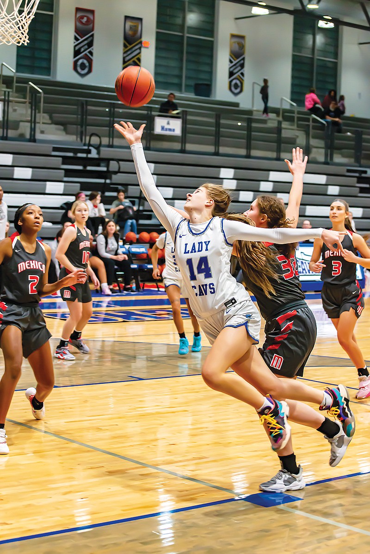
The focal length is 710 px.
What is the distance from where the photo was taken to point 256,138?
18766 millimetres

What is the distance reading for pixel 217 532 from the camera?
3.20m

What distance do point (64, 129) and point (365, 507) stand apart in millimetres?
14168

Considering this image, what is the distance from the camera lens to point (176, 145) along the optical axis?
1778cm

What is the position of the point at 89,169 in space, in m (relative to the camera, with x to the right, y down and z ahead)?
(-2.21, -2.49, 16.58)

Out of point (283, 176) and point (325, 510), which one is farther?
point (283, 176)

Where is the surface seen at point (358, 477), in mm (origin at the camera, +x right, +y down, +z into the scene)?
(994, 1151, 4090)

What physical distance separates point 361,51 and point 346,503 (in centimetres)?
2502

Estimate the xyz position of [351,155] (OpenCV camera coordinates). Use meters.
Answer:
(4.85, -3.56, 20.80)

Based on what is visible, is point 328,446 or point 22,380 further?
point 22,380

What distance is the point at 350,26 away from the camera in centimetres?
1934

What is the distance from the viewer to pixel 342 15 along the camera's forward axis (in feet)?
64.9

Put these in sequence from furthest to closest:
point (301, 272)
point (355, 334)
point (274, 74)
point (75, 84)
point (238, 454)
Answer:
point (274, 74) → point (75, 84) → point (301, 272) → point (355, 334) → point (238, 454)

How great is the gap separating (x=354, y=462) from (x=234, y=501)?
111cm

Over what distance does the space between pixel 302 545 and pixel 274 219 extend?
6.16 feet

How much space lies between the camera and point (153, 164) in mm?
17297

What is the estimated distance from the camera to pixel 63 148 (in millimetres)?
16422

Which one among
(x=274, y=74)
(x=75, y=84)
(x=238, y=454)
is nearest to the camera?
(x=238, y=454)

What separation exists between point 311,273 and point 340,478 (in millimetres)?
11160

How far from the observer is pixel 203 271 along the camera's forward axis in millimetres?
3762

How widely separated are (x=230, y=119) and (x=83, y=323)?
37.5ft

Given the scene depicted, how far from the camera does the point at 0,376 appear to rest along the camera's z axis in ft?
22.0

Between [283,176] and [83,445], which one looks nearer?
[83,445]
